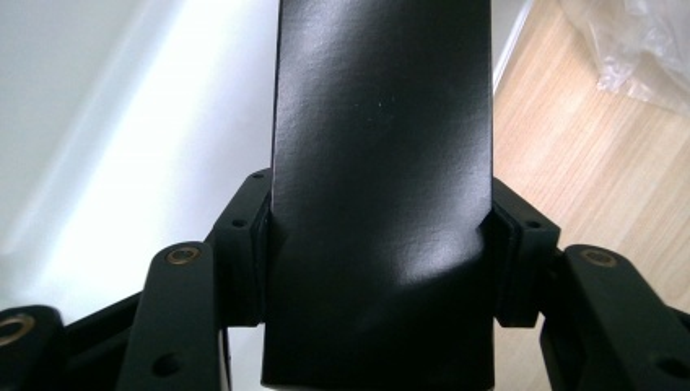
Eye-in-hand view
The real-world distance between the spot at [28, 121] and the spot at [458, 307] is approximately 8.3 inches.
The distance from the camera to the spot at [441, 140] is 3.4 inches.
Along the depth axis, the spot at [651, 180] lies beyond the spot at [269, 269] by 4.1 inches.
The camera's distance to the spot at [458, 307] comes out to 3.3 inches.
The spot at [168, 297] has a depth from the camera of 2.4 inches.
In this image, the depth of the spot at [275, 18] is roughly 8.0 inches.
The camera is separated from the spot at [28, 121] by 6.7 inches.
